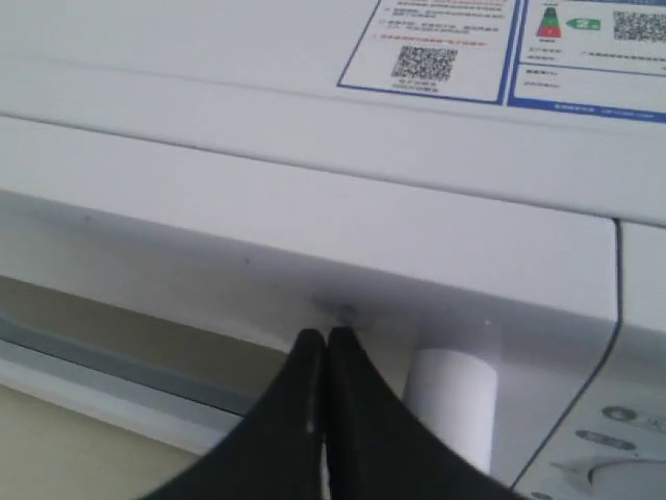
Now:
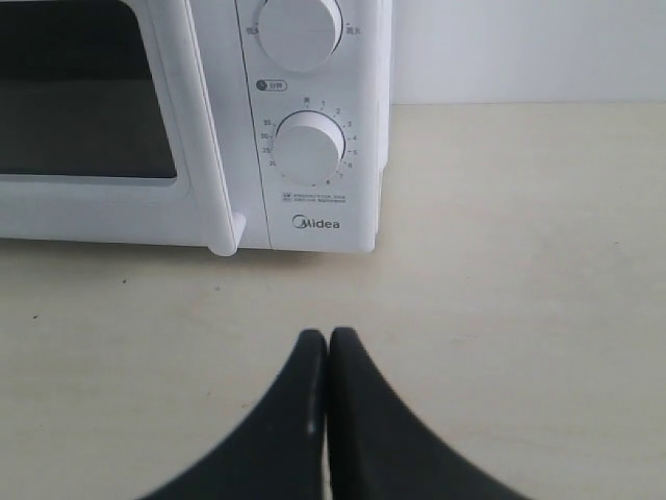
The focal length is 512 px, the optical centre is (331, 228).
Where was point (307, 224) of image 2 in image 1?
out of view
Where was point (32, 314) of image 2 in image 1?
out of view
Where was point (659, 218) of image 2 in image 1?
out of view
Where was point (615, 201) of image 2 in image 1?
out of view
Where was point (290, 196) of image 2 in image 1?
out of view
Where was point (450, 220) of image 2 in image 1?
out of view
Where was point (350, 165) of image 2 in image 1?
out of view
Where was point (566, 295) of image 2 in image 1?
out of view
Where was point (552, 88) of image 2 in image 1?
out of view
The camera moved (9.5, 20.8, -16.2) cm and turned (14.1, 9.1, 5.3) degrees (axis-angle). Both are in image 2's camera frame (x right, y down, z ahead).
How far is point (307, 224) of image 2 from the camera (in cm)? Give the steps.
Match in image 1: out of view, so can't triangulate
Depth by eye ~ 36.7 cm
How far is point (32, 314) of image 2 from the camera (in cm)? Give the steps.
Match in image 1: out of view, so can't triangulate
Depth by eye ~ 37.3 cm
